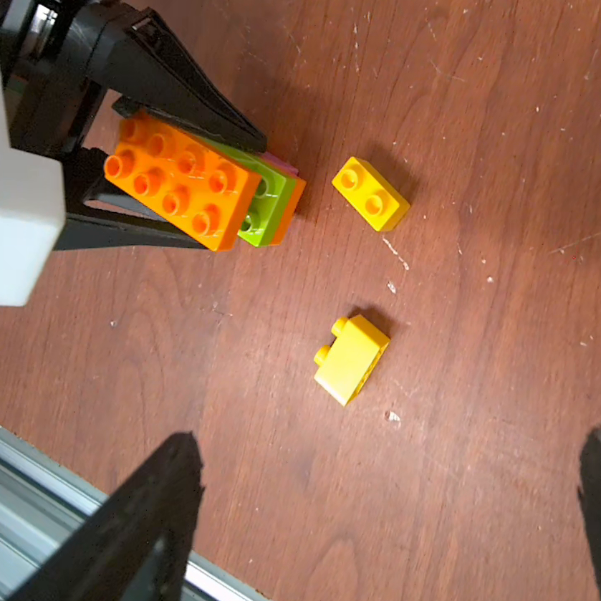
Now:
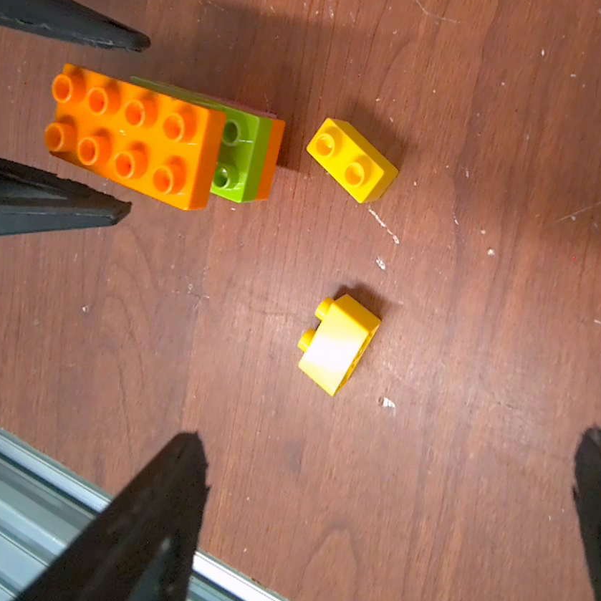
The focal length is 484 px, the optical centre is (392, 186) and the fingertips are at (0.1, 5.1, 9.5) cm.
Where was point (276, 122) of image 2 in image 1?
[298, 180]
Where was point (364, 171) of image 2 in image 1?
[382, 203]
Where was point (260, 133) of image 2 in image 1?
[284, 190]
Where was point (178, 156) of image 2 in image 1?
[215, 205]
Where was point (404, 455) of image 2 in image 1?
[407, 467]
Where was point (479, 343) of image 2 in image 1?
[478, 362]
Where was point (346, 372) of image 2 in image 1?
[356, 386]
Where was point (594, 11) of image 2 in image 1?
[581, 77]
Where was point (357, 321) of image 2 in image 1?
[370, 338]
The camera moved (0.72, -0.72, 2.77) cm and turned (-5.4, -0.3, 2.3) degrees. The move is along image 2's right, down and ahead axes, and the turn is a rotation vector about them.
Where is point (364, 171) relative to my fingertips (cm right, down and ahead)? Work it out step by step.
In image 1: (382, 203)
Lens distortion: small
Corrected for the turn = (382, 203) rotated by (5.4, 0.3, -2.3) degrees = (384, 158)
Parallax in x = 384 - 364 = 20 px
Pixels from centre = 384 - 392 = -8 px
Depth = (focal length * move right - pixels from centre * move ahead) / parallax = (484 * 0.72 - (-8) * 2.77) / 20 = (348.48 - (-22.16)) / 20 = 370.64 / 20 = 18.5 cm
Right of the camera = (x - centre x) * depth / focal length = (364 - 392) * 18.5 / 484 = -1.1 cm
Down from the camera = (y - centre y) * depth / focal length = (171 - 186) * 18.5 / 484 = -0.6 cm
Offset = (right, down, depth) - fingertips = (-1.1, -0.6, 18.5) - (0.1, 5.1, 9.5) = (-1.2, -5.7, 9.0) cm
Between the fingers? no
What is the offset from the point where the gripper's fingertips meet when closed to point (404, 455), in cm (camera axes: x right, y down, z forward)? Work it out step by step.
In image 1: (407, 467)
Lens distortion: small
Corrected for the turn = (407, 467) rotated by (5.4, 0.3, -2.3) degrees = (419, 408)
Parallax in y = 408 - 455 = -47 px
Pixels from centre = 408 - 186 = 222 px
Depth = (focal length * move down - pixels from centre * move ahead) / parallax = (484 * (-0.72) - 222 * 2.77) / (-47) = (-348.48 - 614.94) / (-47) = -963.42 / (-47) = 20.5 cm
Right of the camera ≈ 0.5 cm
Down from the camera ≈ 10.7 cm
Offset = (right, down, depth) - fingertips = (0.5, 10.7, 20.5) - (0.1, 5.1, 9.5) = (0.4, 5.6, 11.0) cm
Between the fingers? no
